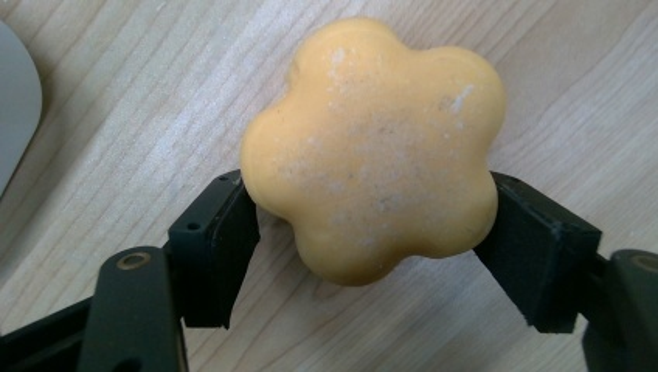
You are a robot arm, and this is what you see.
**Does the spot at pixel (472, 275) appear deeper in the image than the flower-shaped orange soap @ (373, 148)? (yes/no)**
Yes

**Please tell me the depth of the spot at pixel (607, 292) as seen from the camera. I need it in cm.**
Approx. 6.1 centimeters

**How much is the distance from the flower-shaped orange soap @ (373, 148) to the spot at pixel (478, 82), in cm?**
Approx. 2.5 centimeters

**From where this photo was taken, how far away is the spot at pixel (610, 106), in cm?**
Approx. 10.4 centimeters

